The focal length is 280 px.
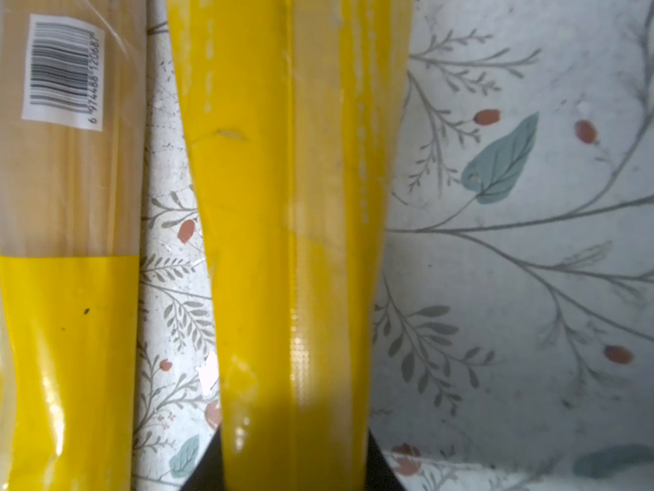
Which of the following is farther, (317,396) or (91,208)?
(91,208)

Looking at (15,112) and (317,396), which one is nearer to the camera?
(317,396)

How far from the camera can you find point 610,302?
0.105 meters

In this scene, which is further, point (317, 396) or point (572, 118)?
point (572, 118)

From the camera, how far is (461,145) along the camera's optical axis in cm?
10.8

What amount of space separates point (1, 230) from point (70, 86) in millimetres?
56

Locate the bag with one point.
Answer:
(290, 213)

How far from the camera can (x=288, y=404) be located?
57 mm

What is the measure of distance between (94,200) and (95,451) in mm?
95

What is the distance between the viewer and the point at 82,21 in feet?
0.306

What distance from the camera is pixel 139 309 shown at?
123 millimetres

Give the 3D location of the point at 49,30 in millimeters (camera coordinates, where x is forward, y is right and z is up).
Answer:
(88, -103, 75)

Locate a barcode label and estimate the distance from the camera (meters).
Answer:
(61, 72), 0.090 meters

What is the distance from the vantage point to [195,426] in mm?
122

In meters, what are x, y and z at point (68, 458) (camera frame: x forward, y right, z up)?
(0.095, -0.099, -0.076)

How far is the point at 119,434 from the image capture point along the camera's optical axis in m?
0.109

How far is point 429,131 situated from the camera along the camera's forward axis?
0.109 m

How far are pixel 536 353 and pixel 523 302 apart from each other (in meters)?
0.017

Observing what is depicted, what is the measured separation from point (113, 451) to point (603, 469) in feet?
0.603
